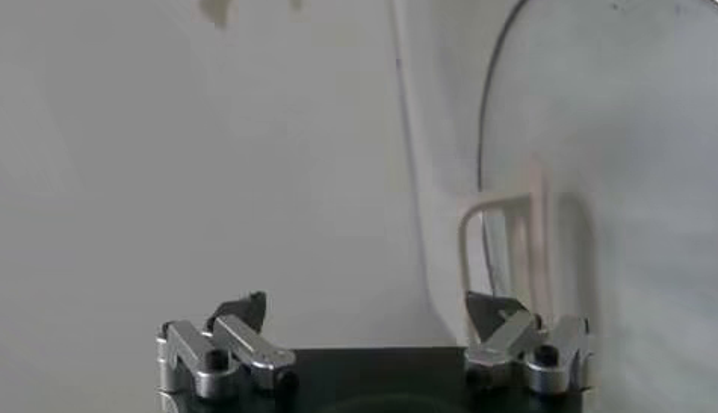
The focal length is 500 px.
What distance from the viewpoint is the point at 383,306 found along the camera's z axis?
69.5 cm

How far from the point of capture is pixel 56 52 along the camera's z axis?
59.9 cm

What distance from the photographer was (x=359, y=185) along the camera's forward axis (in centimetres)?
66.8

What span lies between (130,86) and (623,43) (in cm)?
57.9

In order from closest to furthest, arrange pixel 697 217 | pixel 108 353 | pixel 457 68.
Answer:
pixel 697 217 < pixel 457 68 < pixel 108 353

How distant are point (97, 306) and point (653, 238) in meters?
0.65

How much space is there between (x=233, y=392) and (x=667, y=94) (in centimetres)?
18.9

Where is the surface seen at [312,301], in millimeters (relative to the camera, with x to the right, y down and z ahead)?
(-65, 129, 682)

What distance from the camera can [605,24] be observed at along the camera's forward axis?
0.22 meters

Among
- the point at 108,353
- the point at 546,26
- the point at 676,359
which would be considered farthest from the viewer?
the point at 108,353

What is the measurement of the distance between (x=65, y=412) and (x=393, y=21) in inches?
26.86

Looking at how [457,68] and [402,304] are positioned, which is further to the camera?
[402,304]

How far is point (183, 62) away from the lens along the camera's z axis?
62.0 centimetres

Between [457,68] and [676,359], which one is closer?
[676,359]

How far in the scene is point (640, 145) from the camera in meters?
0.21

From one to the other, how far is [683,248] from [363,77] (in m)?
0.50

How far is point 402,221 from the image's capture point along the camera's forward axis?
26.83 inches

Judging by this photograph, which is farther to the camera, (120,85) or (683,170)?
(120,85)

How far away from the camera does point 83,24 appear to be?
0.60 meters

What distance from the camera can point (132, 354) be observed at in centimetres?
66.3

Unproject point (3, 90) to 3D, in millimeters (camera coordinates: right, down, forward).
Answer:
(-447, -146, 596)

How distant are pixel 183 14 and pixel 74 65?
152 millimetres

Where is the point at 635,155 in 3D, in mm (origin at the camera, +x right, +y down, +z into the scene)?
(118, -22, 215)
